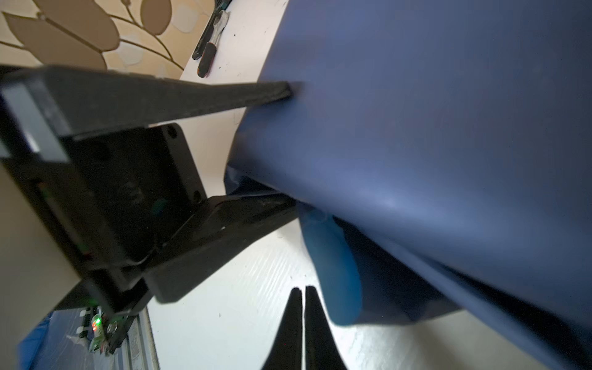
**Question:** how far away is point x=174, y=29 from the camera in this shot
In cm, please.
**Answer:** 52.6

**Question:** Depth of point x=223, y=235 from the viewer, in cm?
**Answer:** 9.4

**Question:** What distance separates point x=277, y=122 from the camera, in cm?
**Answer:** 9.1

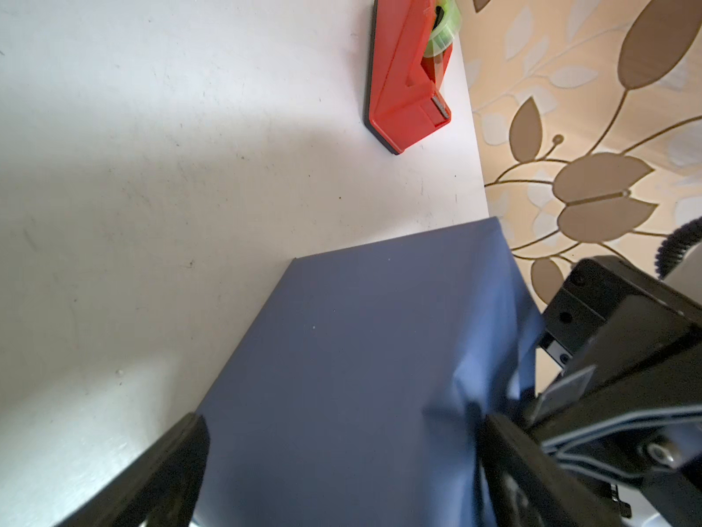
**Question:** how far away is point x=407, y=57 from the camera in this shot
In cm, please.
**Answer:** 27.2

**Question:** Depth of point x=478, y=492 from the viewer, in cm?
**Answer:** 8.4

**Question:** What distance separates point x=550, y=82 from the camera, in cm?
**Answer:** 55.4

